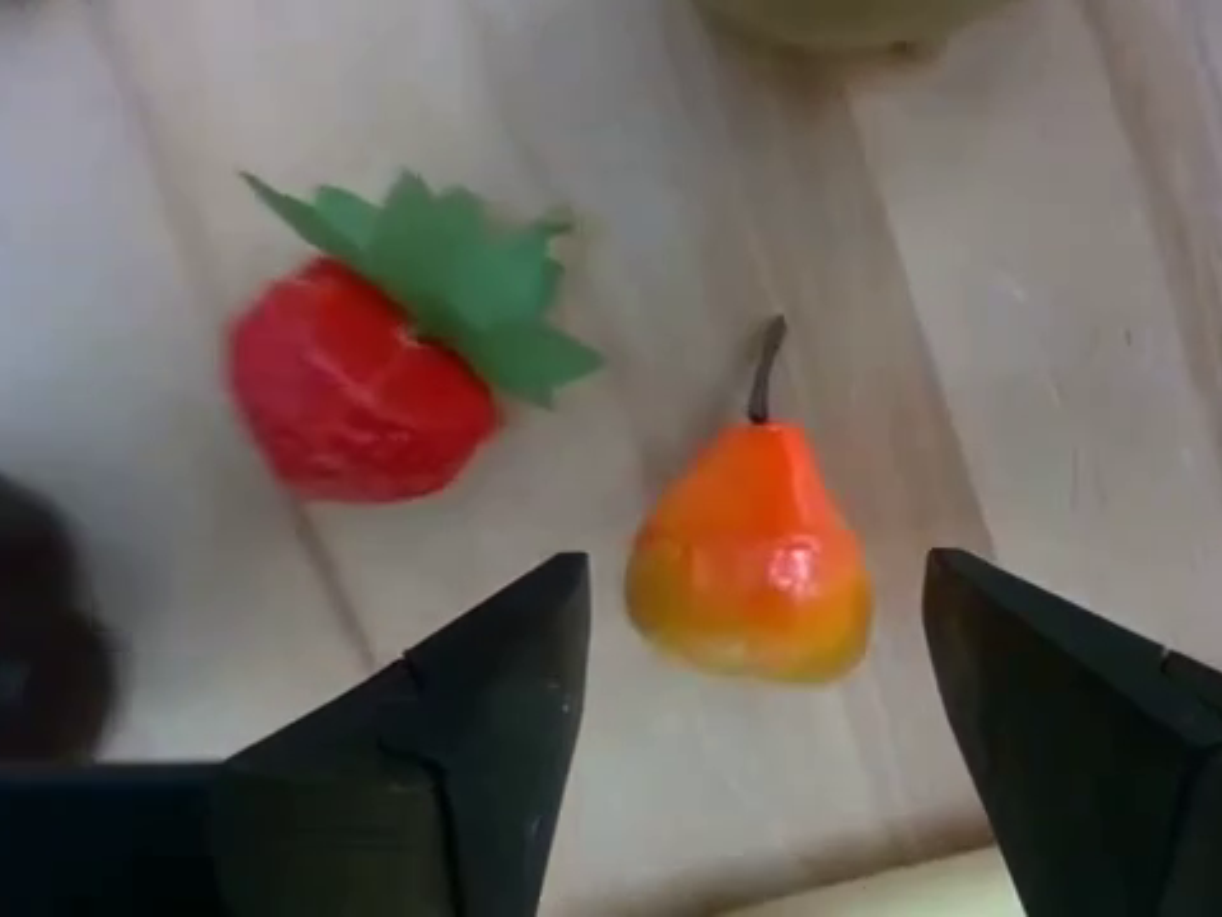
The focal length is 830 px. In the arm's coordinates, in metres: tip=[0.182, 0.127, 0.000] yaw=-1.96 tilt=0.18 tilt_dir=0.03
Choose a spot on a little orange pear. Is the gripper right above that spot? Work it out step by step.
Little orange pear: pixel (752, 566)
Where the gripper would land: (779, 595)
Gap right in the picture ≈ -0.004 m
Gap up in the picture ≈ 0.009 m
Picture right, in the arm's axes = (cos(yaw), sin(yaw)) = (cos(-1.96), sin(-1.96)) = (-0.379, -0.925)
Picture up, in the arm's axes = (-sin(yaw), cos(yaw)) = (0.925, -0.379)
Move = gap right × picture right + gap up × picture up = -0.004 × (-0.379, -0.925) + 0.009 × (0.925, -0.379) = (0.010, 0.000) m
Target = tip + move = (0.182, 0.127) + (0.010, 0.000) = (0.192, 0.127) m
Distance to move = √(0.010² + 0.000²) = 0.010 m
Lined up (within 0.02 m)? 0.010 < 0.02, so yes
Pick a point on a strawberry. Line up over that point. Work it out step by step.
Strawberry: pixel (372, 385)
Where the gripper would land: (779, 595)
Gap right in the picture ≈ -0.046 m
Gap up in the picture ≈ 0.029 m
Picture right, in the arm's axes = (cos(yaw), sin(yaw)) = (cos(-1.96), sin(-1.96)) = (-0.379, -0.925)
Picture up, in the arm's axes = (-sin(yaw), cos(yaw)) = (0.925, -0.379)
Move = gap right × picture right + gap up × picture up = -0.046 × (-0.379, -0.925) + 0.029 × (0.925, -0.379) = (0.044, 0.032) m
Target = tip + move = (0.182, 0.127) + (0.044, 0.032) = (0.226, 0.159) m
Distance to move = √(0.044² + 0.032²) = 0.054 m
Lined up to begin with (within 0.02 m)? 0.054 ≥ 0.02, so no
